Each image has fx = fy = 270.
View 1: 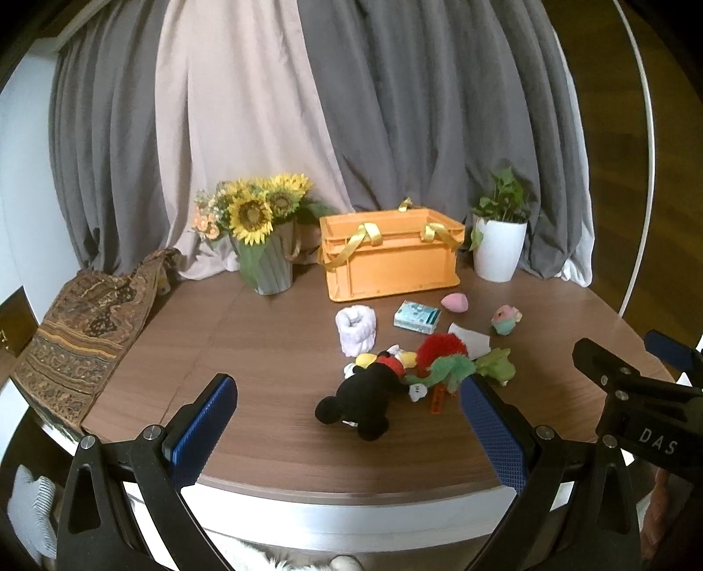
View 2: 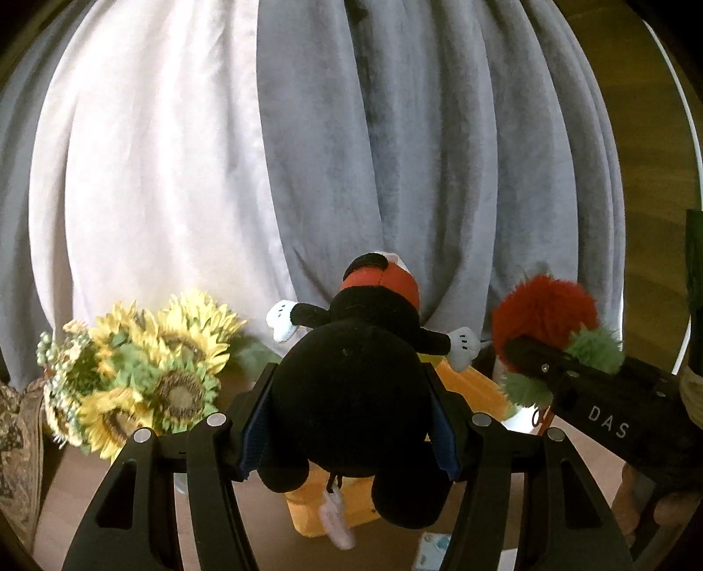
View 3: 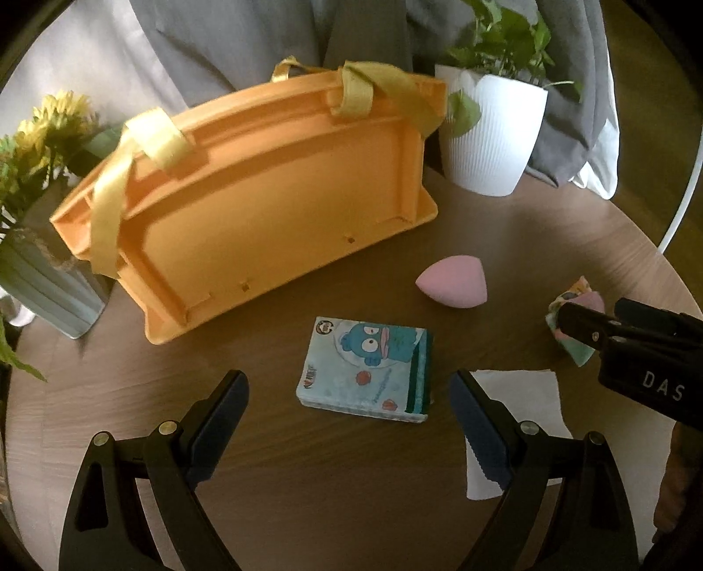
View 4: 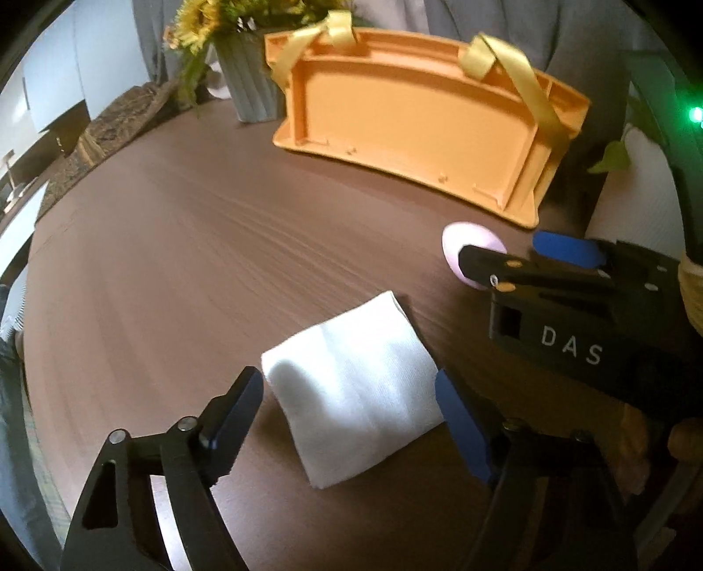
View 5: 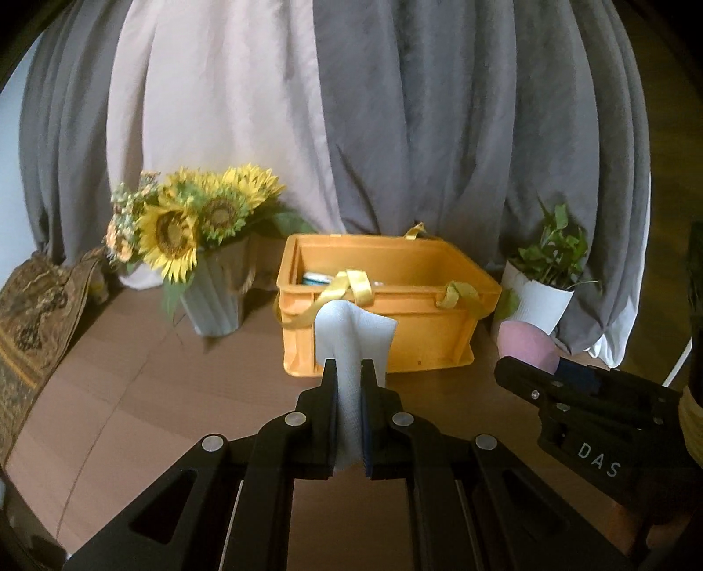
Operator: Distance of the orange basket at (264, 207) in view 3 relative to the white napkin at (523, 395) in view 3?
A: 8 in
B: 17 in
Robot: A: 8 in
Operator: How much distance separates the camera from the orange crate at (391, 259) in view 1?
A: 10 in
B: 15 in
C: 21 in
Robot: C: 21 in
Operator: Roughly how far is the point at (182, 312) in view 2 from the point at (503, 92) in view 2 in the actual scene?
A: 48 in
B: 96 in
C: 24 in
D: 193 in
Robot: C: 24 in
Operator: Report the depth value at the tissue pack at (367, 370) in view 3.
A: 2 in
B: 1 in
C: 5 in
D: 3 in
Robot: C: 5 in
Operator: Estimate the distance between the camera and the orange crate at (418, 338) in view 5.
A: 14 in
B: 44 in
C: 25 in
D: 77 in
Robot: A: 14 in
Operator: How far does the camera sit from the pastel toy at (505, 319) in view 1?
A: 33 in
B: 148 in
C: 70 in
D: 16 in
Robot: D: 16 in
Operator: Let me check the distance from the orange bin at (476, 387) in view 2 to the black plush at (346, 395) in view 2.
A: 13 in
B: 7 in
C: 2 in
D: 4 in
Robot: A: 13 in
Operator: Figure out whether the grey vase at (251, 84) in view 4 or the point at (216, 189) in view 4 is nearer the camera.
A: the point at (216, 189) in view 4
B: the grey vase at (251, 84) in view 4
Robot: A: the point at (216, 189) in view 4
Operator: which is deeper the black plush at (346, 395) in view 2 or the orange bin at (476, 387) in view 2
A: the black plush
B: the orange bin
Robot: B: the orange bin
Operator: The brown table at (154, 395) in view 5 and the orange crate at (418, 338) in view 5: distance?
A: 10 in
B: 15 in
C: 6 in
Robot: B: 15 in
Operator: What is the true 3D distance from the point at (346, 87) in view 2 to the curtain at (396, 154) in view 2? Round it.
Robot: 4 in
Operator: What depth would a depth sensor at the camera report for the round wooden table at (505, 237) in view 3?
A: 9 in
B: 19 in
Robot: A: 9 in
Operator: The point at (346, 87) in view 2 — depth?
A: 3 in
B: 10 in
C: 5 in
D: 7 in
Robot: B: 10 in
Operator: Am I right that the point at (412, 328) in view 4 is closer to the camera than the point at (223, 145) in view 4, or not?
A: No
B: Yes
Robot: B: Yes
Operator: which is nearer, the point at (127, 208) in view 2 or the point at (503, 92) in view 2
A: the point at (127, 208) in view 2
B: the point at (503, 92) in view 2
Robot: A: the point at (127, 208) in view 2
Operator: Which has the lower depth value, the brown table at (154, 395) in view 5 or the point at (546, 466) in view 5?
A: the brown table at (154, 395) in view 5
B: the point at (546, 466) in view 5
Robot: B: the point at (546, 466) in view 5
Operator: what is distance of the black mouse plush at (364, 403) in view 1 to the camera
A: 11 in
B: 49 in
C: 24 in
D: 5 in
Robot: A: 11 in
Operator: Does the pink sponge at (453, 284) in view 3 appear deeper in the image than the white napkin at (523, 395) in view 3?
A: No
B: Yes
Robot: B: Yes
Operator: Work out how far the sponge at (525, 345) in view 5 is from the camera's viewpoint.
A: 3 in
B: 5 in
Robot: B: 5 in
